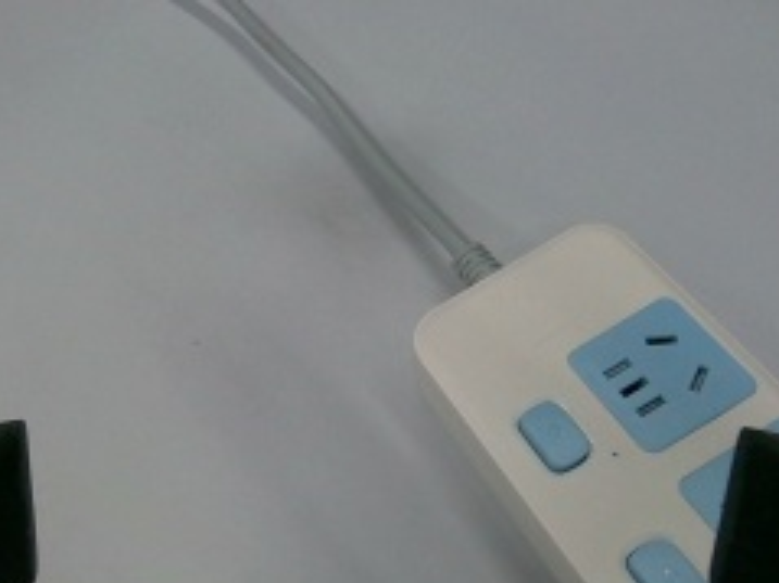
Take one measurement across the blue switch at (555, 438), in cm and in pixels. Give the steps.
True span ≈ 1.7 cm
Edge pixels: (528, 410), (578, 461)
Span in the image = sqrt((578 - 528)^2 + (461 - 410)^2) = 71 px
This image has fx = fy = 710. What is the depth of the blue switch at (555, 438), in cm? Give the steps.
Depth = focal length * true span / span in the image = 710 * 1.7 / 71 = 17.0 cm
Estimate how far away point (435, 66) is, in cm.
27.8
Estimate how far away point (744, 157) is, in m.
0.23
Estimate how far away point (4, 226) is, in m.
0.29
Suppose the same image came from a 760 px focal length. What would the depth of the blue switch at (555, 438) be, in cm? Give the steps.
Depth = focal length * true span / span in the image = 760 * 1.7 / 71 = 18.2 cm
